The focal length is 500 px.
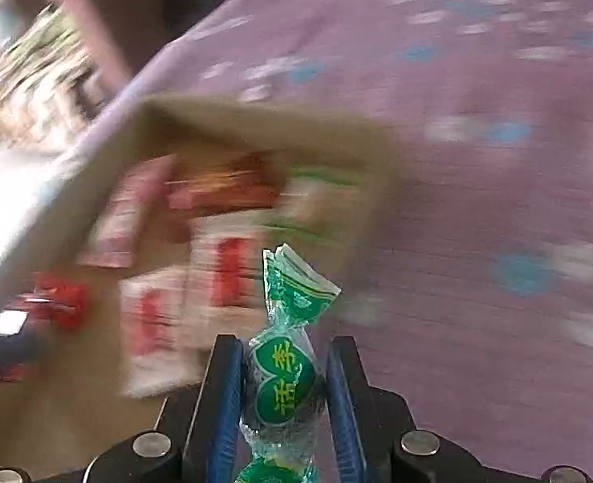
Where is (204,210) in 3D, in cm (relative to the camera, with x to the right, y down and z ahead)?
(-5.3, -1.8, 27.8)

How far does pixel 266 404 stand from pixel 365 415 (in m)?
0.028

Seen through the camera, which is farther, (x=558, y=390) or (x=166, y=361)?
(x=166, y=361)

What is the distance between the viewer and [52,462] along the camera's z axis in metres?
0.224

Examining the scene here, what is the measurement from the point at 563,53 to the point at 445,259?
0.607ft

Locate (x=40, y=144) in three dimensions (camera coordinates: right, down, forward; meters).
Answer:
(-1.195, -0.447, 2.060)

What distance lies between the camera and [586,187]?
0.221 metres

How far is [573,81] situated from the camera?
265mm

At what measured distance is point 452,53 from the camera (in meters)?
0.325

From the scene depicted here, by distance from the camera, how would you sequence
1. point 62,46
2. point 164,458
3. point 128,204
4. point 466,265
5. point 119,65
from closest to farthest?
1. point 164,458
2. point 466,265
3. point 128,204
4. point 119,65
5. point 62,46

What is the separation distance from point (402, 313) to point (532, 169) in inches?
4.19

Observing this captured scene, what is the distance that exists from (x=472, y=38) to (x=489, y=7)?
51 millimetres

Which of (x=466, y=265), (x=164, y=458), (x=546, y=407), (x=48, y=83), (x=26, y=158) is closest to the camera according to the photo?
(x=164, y=458)

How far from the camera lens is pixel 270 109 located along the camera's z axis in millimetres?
286

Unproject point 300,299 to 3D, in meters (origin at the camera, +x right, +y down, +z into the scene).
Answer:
(0.001, 0.015, 0.126)

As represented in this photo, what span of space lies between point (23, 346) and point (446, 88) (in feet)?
0.988

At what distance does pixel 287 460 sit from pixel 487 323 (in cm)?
12.7

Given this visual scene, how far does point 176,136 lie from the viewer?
1.171ft

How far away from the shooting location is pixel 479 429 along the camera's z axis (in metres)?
0.177

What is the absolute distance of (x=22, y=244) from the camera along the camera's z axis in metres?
0.301

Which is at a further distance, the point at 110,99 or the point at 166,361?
the point at 110,99

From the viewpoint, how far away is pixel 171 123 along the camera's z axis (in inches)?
13.97

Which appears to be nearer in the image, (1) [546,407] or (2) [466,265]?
(1) [546,407]
